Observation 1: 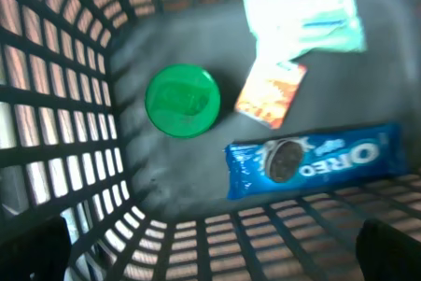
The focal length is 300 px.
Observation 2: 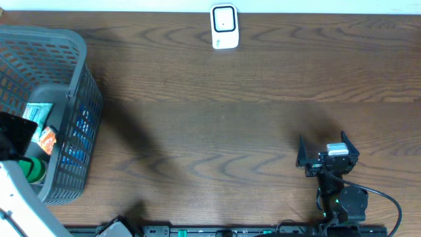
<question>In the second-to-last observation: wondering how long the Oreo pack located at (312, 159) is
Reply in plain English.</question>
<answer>The longest visible dimension of the Oreo pack located at (312, 159) is 7.7 inches.</answer>
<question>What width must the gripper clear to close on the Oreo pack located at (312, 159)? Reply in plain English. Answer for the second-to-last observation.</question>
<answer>From the image, the width of the Oreo pack located at (312, 159) is estimated at 2.6 inches.</answer>
